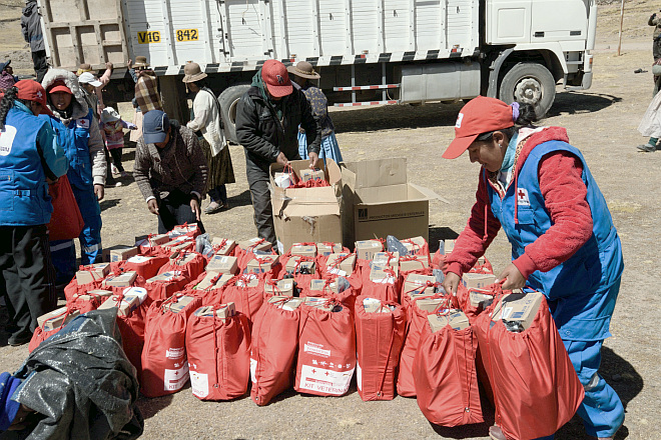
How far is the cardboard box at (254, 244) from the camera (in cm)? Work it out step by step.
Edges: (237, 244), (271, 244)
Physical span ≈ 26.7 cm
Span in pixels = 271 − 237 = 34 px
Focal length ≈ 560 px
Distance = focal length × physical span / span in pixels = 560 × 26.7 / 34 = 439.8 cm
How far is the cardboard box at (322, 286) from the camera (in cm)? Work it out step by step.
Edges: (310, 284), (337, 287)
Physical span ≈ 17.3 cm
Span in pixels = √((337 − 310)² + (287 − 284)²) = 27 px
Distance = focal length × physical span / span in pixels = 560 × 17.3 / 27 = 358.8 cm
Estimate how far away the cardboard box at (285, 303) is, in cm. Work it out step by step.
Edges: (267, 301), (300, 304)
Physical span ≈ 20.2 cm
Span in pixels = √((300 − 267)² + (304 − 301)²) = 33 px
Distance = focal length × physical span / span in pixels = 560 × 20.2 / 33 = 342.8 cm
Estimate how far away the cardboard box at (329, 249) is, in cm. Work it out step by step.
Edges: (317, 249), (342, 247)
Physical span ≈ 19.8 cm
Span in pixels = √((342 − 317)² + (249 − 247)²) = 25 px
Distance = focal length × physical span / span in pixels = 560 × 19.8 / 25 = 443.5 cm
